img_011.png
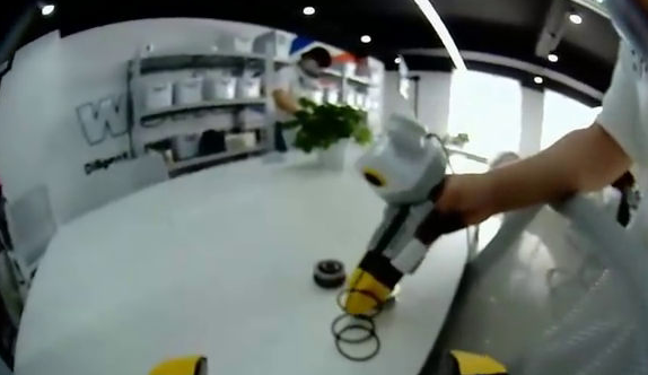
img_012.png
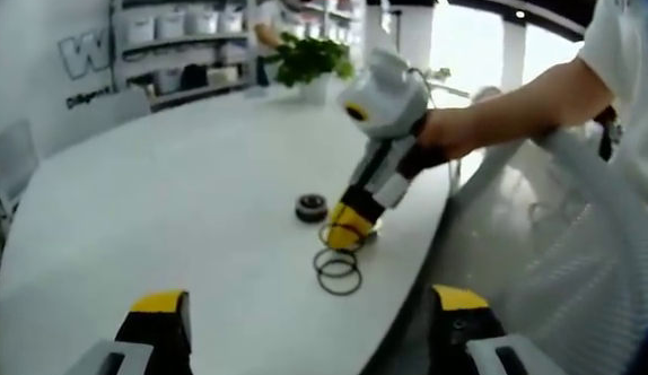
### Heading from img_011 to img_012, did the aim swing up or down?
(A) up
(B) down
B

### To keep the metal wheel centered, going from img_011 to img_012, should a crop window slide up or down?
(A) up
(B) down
A

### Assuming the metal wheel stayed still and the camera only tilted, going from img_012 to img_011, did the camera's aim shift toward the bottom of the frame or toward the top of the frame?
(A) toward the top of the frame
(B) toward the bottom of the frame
A

